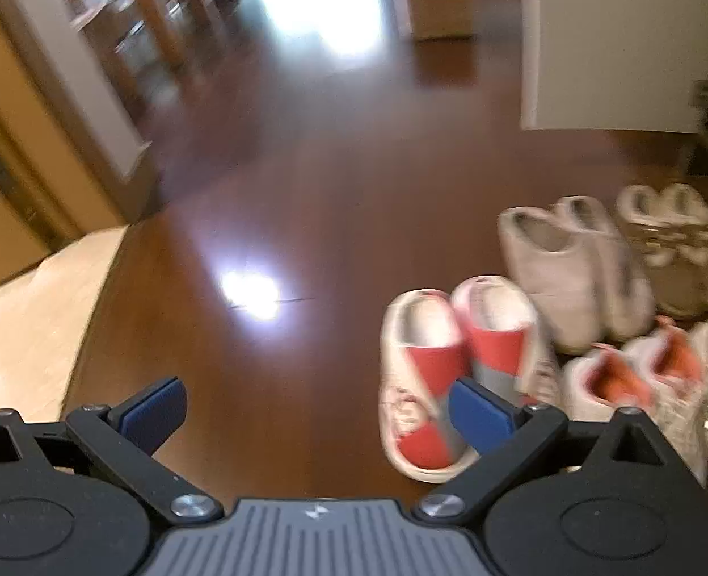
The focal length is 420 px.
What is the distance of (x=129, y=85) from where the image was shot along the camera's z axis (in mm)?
1322

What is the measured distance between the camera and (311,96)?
1074 mm

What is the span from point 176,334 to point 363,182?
1.488 ft

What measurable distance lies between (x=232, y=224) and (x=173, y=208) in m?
0.191

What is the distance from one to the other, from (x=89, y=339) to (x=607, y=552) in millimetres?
860

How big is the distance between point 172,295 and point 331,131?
52.3 cm

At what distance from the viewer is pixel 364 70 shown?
3.697 feet

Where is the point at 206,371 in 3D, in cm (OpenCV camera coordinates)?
(-23.0, 13.1, 63.1)

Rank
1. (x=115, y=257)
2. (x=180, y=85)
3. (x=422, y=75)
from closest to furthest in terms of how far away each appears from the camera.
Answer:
(x=115, y=257) < (x=422, y=75) < (x=180, y=85)

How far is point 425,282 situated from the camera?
66.2cm

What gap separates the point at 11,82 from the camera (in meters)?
0.539

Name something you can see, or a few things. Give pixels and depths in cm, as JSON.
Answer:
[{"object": "dark glossy wooden floor", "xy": [331, 185], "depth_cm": 83.4}]

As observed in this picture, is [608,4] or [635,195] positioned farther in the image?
[635,195]

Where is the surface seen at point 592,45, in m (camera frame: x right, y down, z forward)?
(0.388, -0.379, 0.517)

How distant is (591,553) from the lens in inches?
1.80

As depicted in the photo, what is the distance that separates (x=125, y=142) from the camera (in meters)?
0.867

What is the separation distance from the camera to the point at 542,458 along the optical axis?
79 millimetres

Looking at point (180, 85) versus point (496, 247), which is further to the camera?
point (180, 85)
